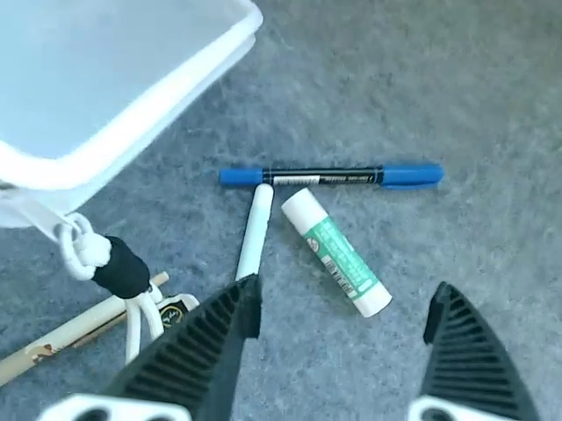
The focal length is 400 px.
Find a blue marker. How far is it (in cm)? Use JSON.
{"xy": [328, 175], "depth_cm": 24.4}
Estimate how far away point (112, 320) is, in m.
0.21
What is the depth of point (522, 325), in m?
0.25
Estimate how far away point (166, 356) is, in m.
0.09
